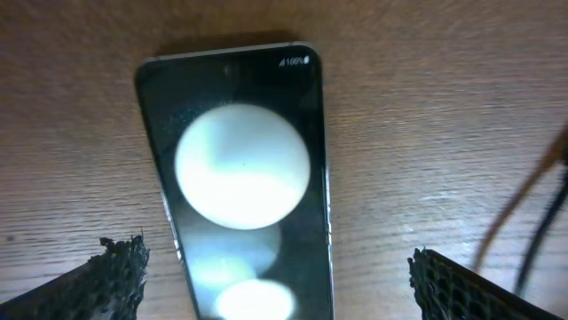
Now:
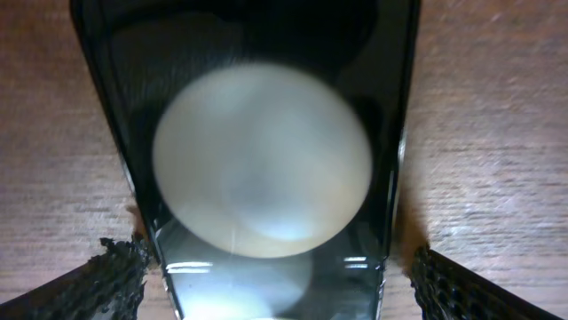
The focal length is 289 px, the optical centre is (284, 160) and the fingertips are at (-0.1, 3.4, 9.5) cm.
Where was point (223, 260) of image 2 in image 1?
[220, 233]
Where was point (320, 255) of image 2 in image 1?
[287, 228]
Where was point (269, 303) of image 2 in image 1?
[252, 266]
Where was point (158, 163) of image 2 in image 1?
[179, 165]
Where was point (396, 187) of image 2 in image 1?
[325, 173]
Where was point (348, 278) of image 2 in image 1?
[306, 242]
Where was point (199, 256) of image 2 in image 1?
[204, 231]
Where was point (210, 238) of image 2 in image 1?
[211, 217]
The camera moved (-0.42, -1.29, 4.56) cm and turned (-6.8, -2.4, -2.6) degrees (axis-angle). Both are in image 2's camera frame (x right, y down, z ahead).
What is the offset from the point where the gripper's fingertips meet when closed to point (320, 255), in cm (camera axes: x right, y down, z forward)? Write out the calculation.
Match in image 1: (287, 228)
Lens distortion: small
Corrected for the turn = (287, 228) rotated by (6.8, 2.4, 2.6) degrees = (297, 193)
Disparity in y = 193 - 255 = -62 px
Pixels from centre = 193 - 160 = 33 px
Depth = (focal length * move down - pixels from centre * move ahead) / disparity = (289 * (-1.29) - 33 * 4.56) / (-62) = (-372.81 - 150.48) / (-62) = -523.29 / (-62) = 8.4 cm
Right of the camera = (x - centre x) * depth / focal length = (320 - 284) * 8.4 / 289 = 1.0 cm
Down from the camera = (y - centre y) * depth / focal length = (255 - 160) * 8.4 / 289 = 2.8 cm
From the fingertips = (right, down, depth) - fingertips = (1.0, 2.8, 8.4) - (-0.1, 3.4, 9.5) = (1.1, -0.6, -1.1) cm
Between the fingers? maybe
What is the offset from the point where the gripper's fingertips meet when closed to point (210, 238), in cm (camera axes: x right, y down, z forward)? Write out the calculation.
Match in image 1: (211, 217)
Lens distortion: small
Corrected for the turn = (211, 217) rotated by (6.8, 2.4, 2.6) degrees = (223, 179)
Disparity in y = 179 - 238 = -59 px
Pixels from centre = 179 - 160 = 19 px
Depth = (focal length * move down - pixels from centre * move ahead) / disparity = (289 * (-1.29) - 19 * 4.56) / (-59) = (-372.81 - 86.64) / (-59) = -459.45 / (-59) = 7.8 cm
Right of the camera = (x - centre x) * depth / focal length = (210 - 284) * 7.8 / 289 = -2.0 cm
Down from the camera = (y - centre y) * depth / focal length = (238 - 160) * 7.8 / 289 = 2.1 cm
From the fingertips = (right, down, depth) - fingertips = (-2.0, 2.1, 7.8) - (-0.1, 3.4, 9.5) = (-1.9, -1.3, -1.7) cm
Between the fingers? no
